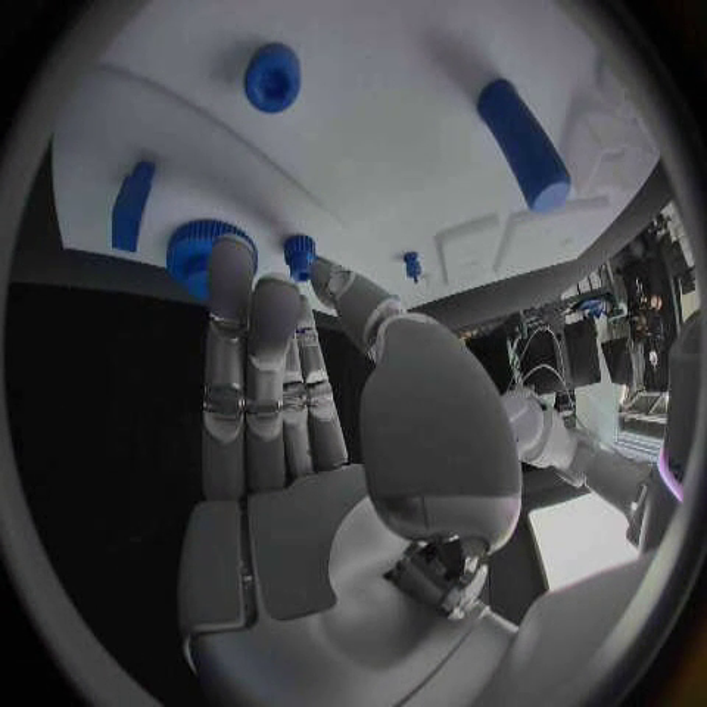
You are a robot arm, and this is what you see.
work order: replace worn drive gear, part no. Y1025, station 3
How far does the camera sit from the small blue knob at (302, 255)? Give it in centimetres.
11.6
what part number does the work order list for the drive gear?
the part number listed is Y1025.
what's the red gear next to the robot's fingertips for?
it's blue, not red
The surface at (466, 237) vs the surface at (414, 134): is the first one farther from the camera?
Yes
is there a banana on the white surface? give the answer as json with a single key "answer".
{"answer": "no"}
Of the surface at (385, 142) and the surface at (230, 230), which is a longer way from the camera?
surface at (230, 230)
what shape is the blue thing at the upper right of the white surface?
it's a long cylinder, like a solid rod.
